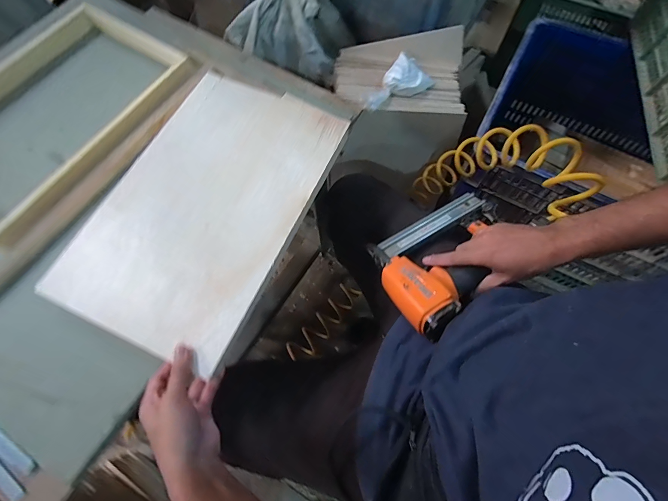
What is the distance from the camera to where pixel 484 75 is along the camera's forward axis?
1045mm

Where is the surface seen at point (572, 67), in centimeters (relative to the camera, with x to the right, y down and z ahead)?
(59.7, -45.6, 83.7)

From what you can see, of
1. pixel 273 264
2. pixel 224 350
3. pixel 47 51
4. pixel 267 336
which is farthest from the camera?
pixel 267 336

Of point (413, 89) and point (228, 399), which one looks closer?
point (228, 399)

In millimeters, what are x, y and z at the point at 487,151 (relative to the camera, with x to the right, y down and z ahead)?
(288, -186, 627)

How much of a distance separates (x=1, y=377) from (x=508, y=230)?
0.63 metres

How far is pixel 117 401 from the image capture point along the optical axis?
395 mm

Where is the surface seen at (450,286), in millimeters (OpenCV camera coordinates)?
(151, 47, 432)

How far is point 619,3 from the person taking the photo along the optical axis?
3.294 ft

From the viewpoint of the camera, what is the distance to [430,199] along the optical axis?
2.676 feet

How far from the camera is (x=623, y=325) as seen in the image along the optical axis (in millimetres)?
233

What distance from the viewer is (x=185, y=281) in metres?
0.42

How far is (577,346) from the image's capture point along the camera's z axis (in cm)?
25.5

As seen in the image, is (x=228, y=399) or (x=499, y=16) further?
(x=499, y=16)

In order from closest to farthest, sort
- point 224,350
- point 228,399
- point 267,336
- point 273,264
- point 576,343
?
point 576,343, point 224,350, point 273,264, point 228,399, point 267,336

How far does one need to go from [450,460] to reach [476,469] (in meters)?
0.03

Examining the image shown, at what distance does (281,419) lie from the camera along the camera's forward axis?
1.489 ft

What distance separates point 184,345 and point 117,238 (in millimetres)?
172

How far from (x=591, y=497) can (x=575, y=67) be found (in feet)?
3.25

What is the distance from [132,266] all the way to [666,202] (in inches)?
23.42

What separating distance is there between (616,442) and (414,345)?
24.2 cm

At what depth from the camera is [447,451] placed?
312 mm

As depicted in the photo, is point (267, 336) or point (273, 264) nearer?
point (273, 264)
